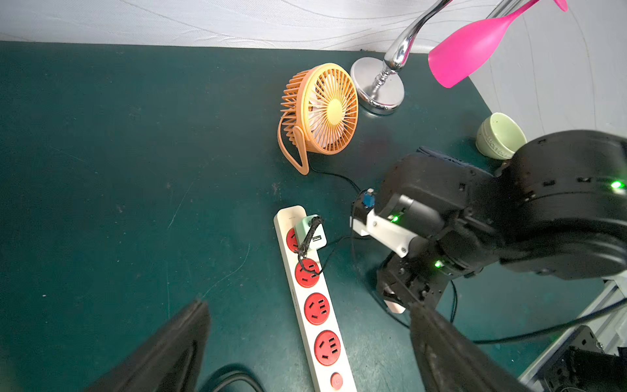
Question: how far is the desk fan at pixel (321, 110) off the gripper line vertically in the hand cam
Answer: 3.8 cm up

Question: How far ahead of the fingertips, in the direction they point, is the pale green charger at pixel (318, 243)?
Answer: 15.6 cm

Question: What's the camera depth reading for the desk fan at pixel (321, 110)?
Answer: 33.2 cm

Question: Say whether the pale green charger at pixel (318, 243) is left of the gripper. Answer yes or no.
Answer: no

